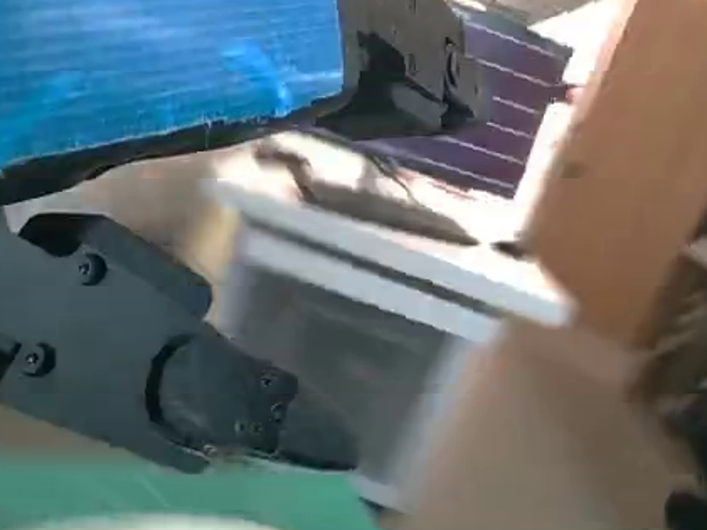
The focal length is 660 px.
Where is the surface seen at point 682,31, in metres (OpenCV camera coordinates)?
(2.026, -1.440, 3.988)

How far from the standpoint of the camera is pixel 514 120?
132.1cm

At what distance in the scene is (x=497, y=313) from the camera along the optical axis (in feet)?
4.392

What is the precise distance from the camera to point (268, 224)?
124.4 cm

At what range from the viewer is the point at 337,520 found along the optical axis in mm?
500

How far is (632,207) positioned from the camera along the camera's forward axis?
4259 mm

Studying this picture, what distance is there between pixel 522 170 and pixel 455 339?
37.3 centimetres

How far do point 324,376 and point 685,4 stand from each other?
3.793 metres

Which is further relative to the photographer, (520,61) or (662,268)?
(662,268)

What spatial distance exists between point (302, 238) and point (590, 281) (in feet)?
11.847

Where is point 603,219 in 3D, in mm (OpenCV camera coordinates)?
(1657, -303, 4372)

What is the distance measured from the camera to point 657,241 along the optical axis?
4.190 metres

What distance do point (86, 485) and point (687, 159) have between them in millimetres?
4317

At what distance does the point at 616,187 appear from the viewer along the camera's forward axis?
4.302 metres

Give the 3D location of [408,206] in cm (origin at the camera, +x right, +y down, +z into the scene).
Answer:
(12.4, -13.5, 150.4)

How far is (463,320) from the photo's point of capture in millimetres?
1313

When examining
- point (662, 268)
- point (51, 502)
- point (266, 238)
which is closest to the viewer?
point (51, 502)

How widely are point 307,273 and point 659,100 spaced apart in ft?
11.888

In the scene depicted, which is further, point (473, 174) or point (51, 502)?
point (473, 174)

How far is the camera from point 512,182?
136.3 centimetres

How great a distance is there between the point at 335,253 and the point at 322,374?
0.275 meters

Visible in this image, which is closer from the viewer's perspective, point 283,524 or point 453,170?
point 283,524

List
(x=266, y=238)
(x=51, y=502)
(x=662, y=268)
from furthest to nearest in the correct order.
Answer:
(x=662, y=268) → (x=266, y=238) → (x=51, y=502)
